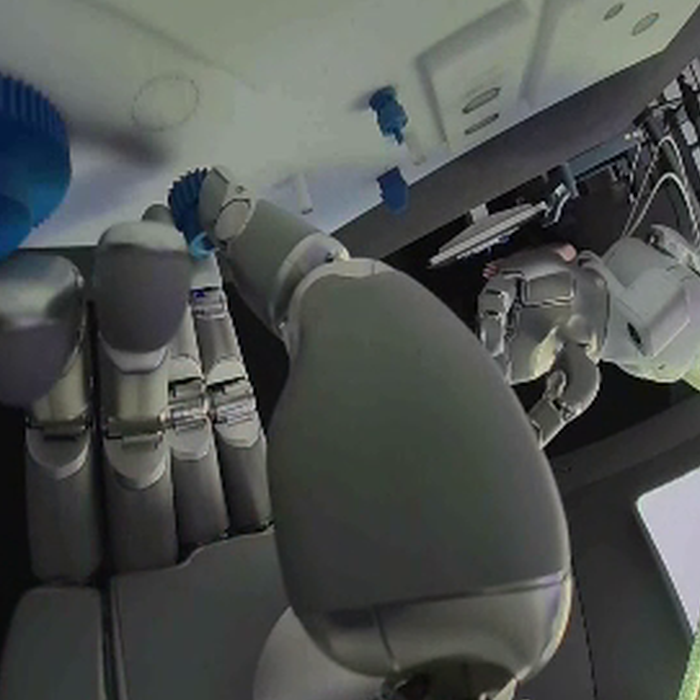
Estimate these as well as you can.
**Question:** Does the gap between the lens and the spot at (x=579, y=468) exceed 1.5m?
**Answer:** yes

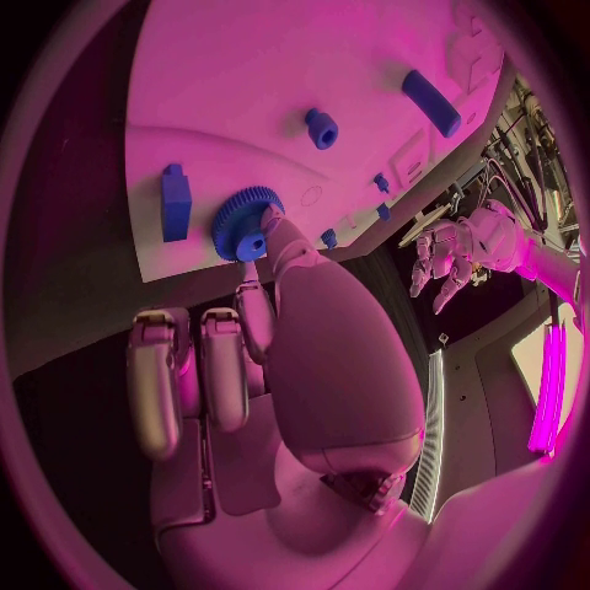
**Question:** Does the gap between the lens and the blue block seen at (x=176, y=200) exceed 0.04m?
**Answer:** yes

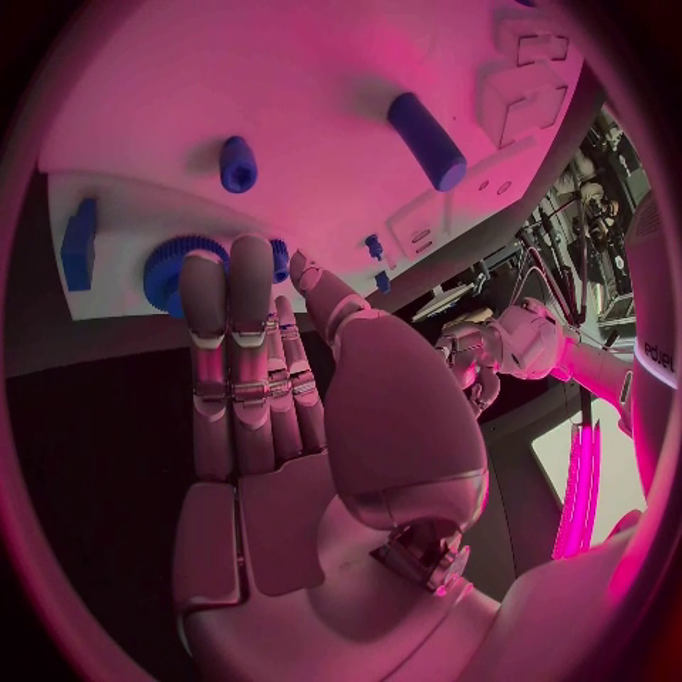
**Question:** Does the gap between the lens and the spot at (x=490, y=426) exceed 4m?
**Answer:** no

